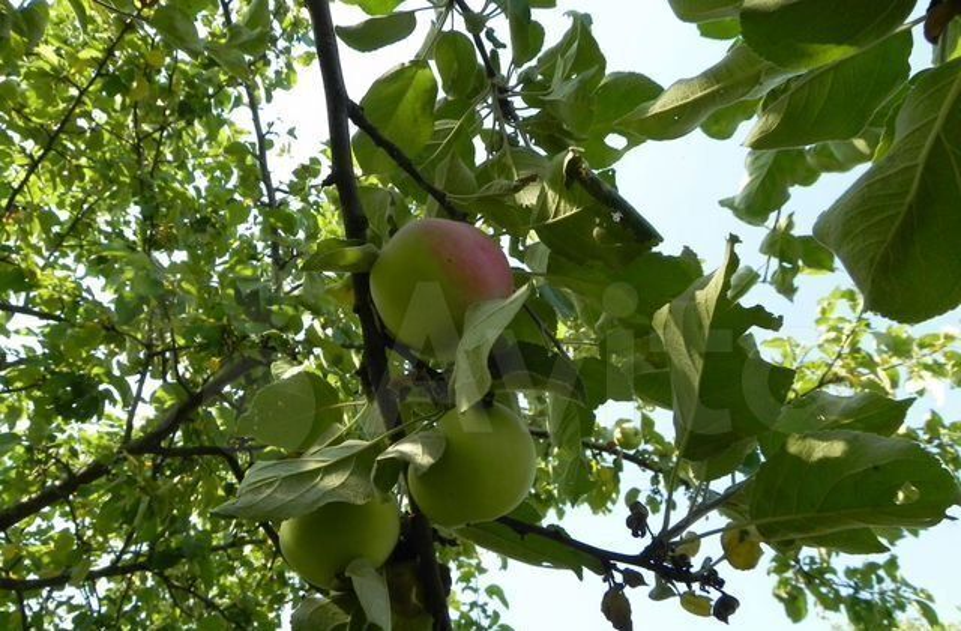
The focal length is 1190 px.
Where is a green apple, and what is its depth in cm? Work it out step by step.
Pixel: (436, 283)
Endpoints: (391, 332), (482, 233)
Apparent size = sqrt((482 - 391)^2 + (332 - 233)^2) = 134 px
Physical size ≈ 6.4 cm
Depth = focal length * physical size / apparent size = 1190 * 6.4 / 134 = 56.8 cm
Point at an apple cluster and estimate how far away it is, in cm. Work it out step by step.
Pixel: (472, 436)
Endpoints: (379, 565), (472, 226)
Apparent size = sqrt((472 - 379)^2 + (565 - 226)^2) = 352 px
Physical size ≈ 16.6 cm
Depth = focal length * physical size / apparent size = 1190 * 16.6 / 352 = 56.1 cm
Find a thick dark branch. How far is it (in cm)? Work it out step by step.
Pixel: (611, 556)
Endpoints: (497, 520), (706, 577)
Apparent size = sqrt((706 - 497)^2 + (577 - 520)^2) = 217 px
Physical size ≈ 10.0 cm
Depth = focal length * physical size / apparent size = 1190 * 10.0 / 217 = 54.8 cm
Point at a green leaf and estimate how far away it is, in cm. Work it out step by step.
Pixel: (718, 367)
Endpoints: (726, 449), (729, 242)
Apparent size = sqrt((729 - 726)^2 + (449 - 242)^2) = 207 px
Physical size ≈ 9.2 cm
Depth = focal length * physical size / apparent size = 1190 * 9.2 / 207 = 52.9 cm
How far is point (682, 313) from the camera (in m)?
0.520
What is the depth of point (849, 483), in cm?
51.4
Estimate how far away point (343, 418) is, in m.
0.662
